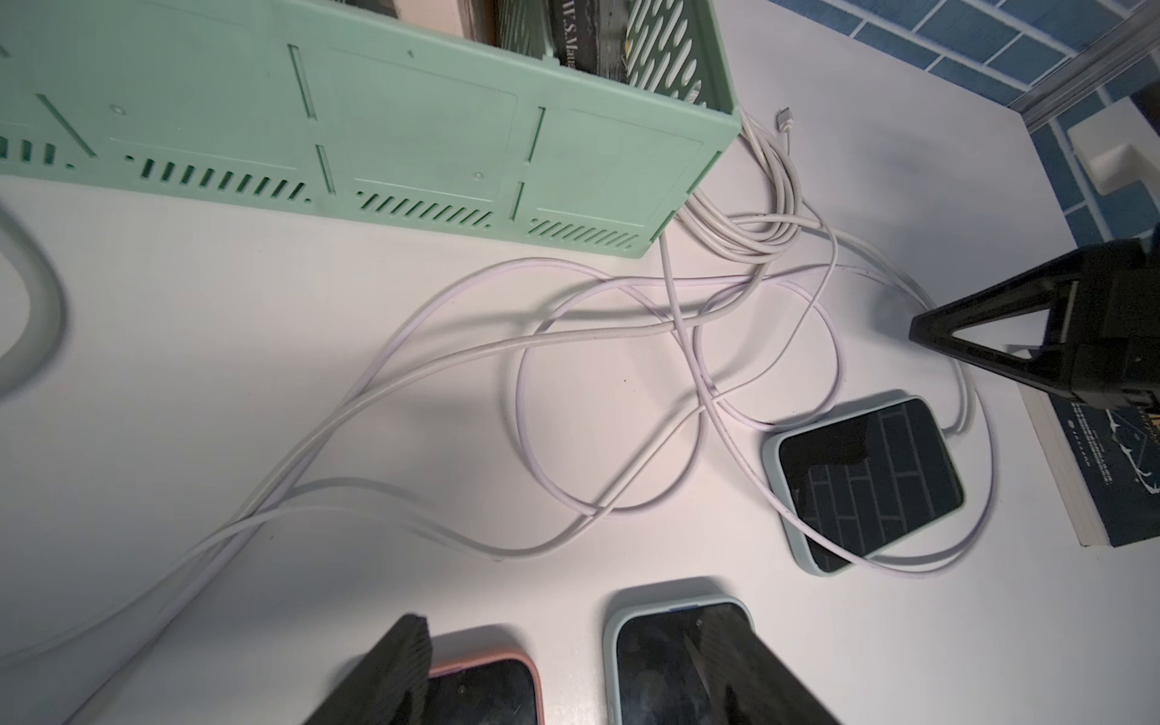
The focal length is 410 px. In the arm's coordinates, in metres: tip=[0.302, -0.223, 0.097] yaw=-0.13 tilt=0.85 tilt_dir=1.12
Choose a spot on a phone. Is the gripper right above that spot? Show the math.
Phone: at (864, 474)
Spot straight below the gripper: (499, 578)
Gap right in the picture: about 0.213 m
Gap up in the picture: about 0.047 m
Picture right, in the arm's axes = (cos(yaw), sin(yaw)) = (cos(-0.13), sin(-0.13)) = (0.992, -0.130)
Picture up, in the arm's axes = (-sin(yaw), cos(yaw)) = (0.130, 0.992)
Move = gap right * picture right + gap up * picture up = 0.213 * (0.992, -0.130) + 0.047 * (0.130, 0.992) = (0.217, 0.019) m
Goal = tip + move = (0.302, -0.223) + (0.217, 0.019) = (0.519, -0.204) m
Distance to move = sqrt(0.217^2 + 0.019^2) = 0.218 m
Lined up (within 0.02 m)? 0.218 >= 0.02, so no
